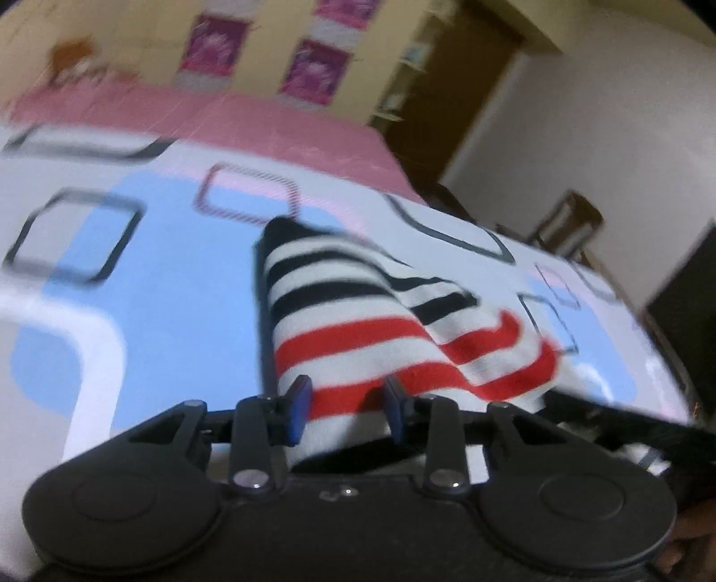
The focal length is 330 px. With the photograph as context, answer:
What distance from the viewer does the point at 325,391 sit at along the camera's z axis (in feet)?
0.510

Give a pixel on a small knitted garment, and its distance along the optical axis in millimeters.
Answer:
[358,323], 181 millimeters

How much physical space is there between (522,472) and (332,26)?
254.9cm

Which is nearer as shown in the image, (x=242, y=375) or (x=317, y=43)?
(x=242, y=375)

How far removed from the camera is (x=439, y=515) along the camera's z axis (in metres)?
0.050

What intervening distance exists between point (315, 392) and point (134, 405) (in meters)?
0.101

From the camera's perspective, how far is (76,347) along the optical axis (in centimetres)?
14.7

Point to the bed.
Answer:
(148,314)

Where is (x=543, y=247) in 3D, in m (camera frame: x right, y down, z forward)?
(1.450, -0.428, 2.178)

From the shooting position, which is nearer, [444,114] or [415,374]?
[415,374]

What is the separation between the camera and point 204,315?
20.9 centimetres

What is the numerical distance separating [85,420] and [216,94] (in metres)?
1.786

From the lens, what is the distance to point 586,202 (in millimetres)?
1870

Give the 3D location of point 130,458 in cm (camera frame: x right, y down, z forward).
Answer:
(-5.0, 3.5, 5.8)

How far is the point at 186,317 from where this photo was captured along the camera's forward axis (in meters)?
0.202

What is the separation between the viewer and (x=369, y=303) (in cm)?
19.3

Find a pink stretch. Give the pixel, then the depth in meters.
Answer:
(251,121), 1.216 meters

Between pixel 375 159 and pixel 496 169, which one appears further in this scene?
pixel 496 169

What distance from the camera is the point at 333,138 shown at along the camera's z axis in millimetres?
1428

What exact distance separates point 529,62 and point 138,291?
3734 millimetres
